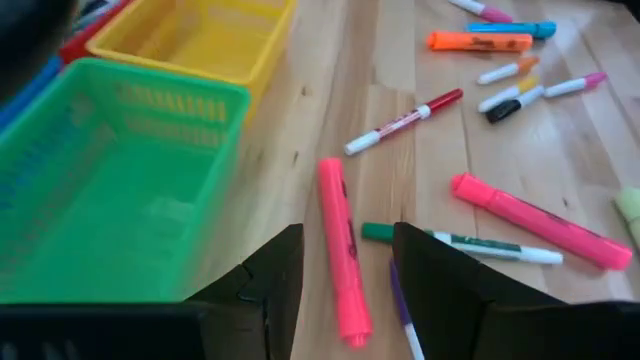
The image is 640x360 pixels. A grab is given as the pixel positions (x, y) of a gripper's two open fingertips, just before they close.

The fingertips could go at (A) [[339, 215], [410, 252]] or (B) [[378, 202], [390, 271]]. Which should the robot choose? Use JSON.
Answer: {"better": "B", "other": "blocked"}

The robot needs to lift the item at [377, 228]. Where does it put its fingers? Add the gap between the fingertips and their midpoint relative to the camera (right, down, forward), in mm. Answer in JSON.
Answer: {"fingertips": [[373, 218], [376, 252]], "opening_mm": 25, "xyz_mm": [35, 34, 217]}

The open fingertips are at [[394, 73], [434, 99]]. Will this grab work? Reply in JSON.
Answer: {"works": false, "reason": "misses"}

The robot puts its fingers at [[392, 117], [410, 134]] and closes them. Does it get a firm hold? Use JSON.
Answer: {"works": true}

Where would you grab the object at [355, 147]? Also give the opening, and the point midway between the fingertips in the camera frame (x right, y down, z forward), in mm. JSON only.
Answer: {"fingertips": [[396, 111], [420, 133]], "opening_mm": 30, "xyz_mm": [75, -53, 281]}

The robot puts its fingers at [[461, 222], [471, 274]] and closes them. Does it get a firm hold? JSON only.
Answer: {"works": true}

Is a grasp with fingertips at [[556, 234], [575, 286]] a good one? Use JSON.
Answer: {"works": false, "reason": "misses"}

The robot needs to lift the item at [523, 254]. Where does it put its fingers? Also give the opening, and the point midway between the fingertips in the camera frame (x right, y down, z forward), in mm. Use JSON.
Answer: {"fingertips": [[495, 231], [504, 275]], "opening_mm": 32, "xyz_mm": [121, 48, 219]}

